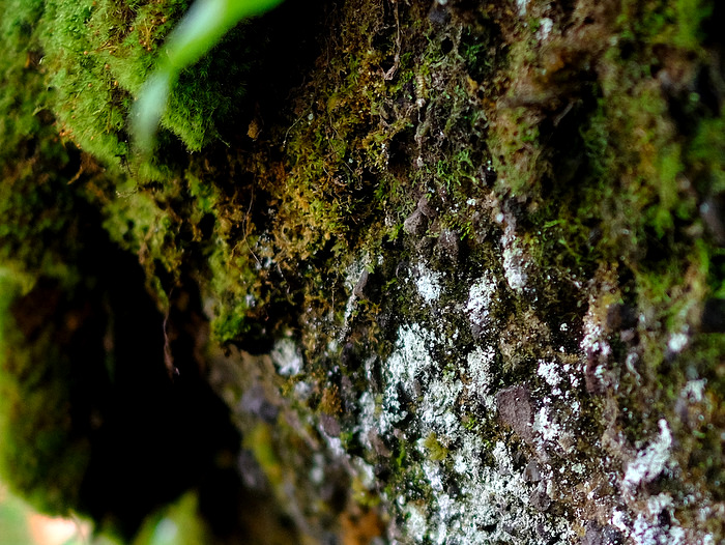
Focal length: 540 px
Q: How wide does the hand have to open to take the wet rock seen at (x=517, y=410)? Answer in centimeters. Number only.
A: 1.2
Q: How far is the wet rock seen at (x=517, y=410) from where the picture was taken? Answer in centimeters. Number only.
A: 18.6
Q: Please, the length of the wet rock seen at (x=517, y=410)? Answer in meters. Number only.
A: 0.020
